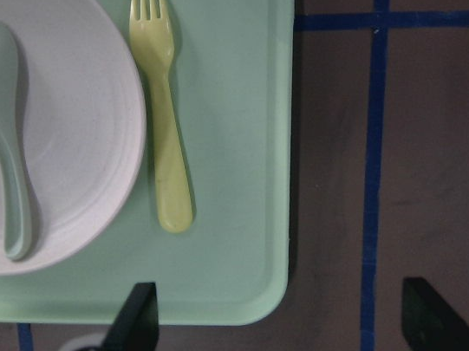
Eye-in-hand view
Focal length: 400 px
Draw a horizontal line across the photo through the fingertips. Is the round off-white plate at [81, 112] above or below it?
above
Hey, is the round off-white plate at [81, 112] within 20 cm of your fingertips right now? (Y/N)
Y
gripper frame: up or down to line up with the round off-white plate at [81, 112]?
up
